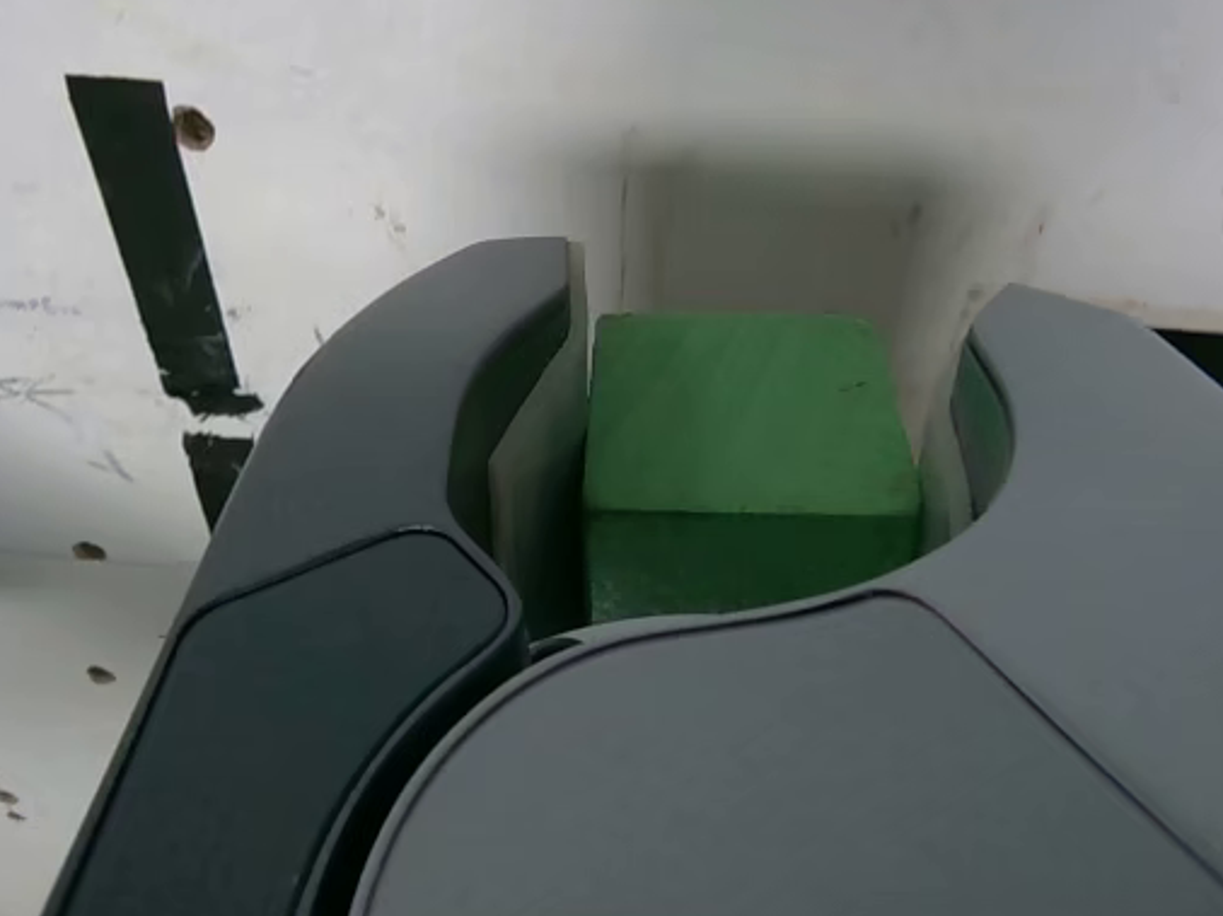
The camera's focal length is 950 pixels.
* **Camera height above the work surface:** 173 mm
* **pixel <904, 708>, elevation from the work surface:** 140 mm
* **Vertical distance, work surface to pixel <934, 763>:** 143 mm
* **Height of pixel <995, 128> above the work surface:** 0 mm
